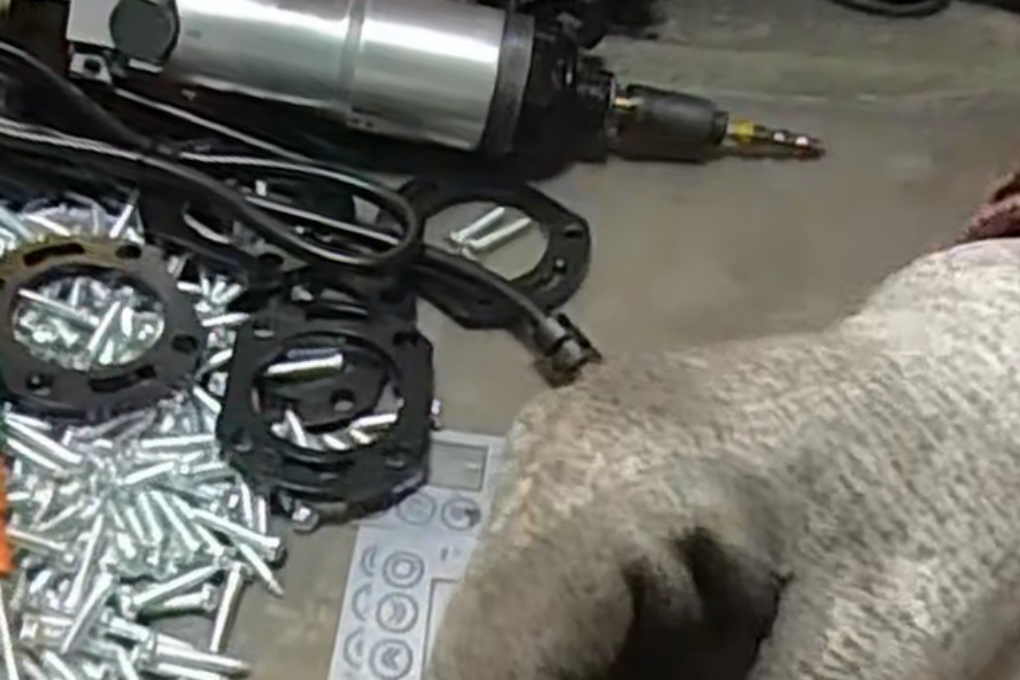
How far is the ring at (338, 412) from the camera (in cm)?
29.0
